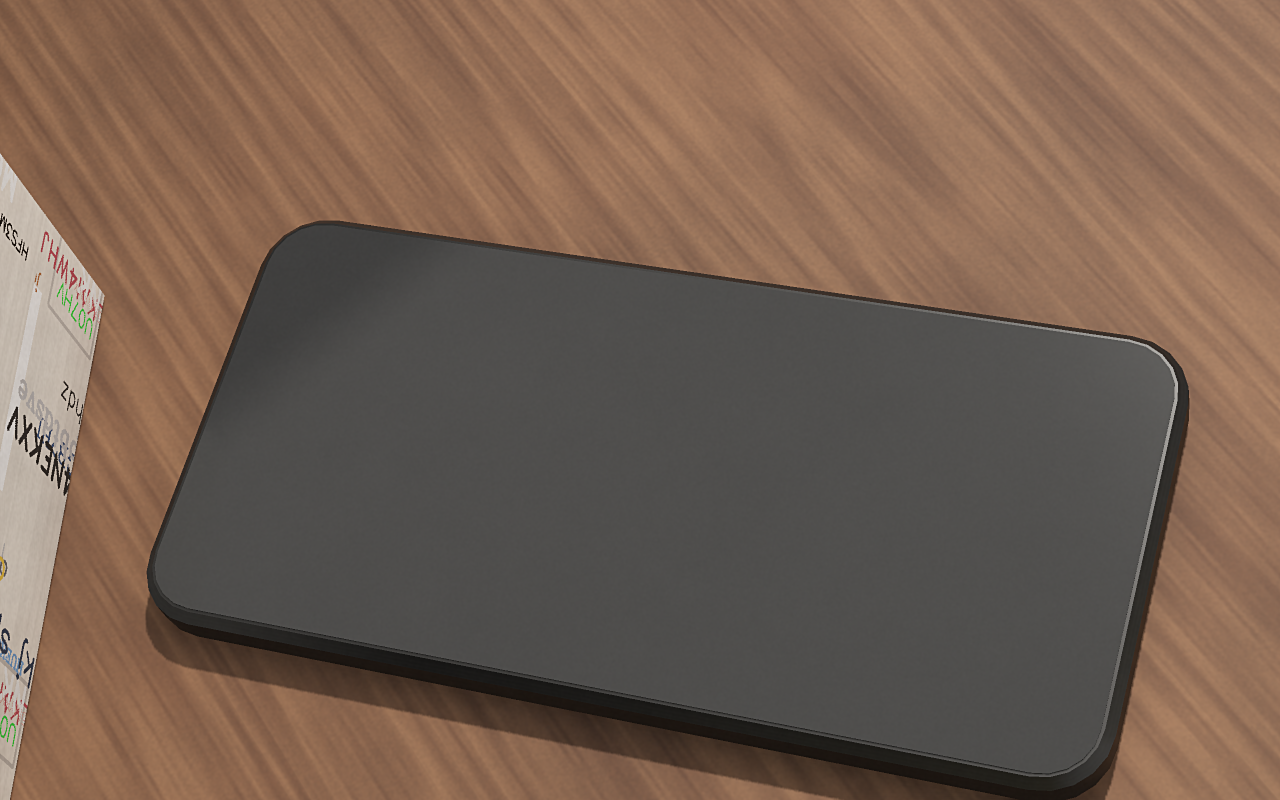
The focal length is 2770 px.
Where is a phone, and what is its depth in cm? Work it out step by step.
Position in the image: (686, 503)
Opposite edges: (211, 396), (1153, 583)
Apparent size = sqrt((1153 - 211)^2 + (583 - 396)^2) = 960 px
True size ≈ 15.5 cm
Distance = focal length * true size / apparent size = 2770 * 15.5 / 960 = 44.7 cm
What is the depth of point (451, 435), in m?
0.440
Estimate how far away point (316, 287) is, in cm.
45.9
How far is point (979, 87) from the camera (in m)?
0.461
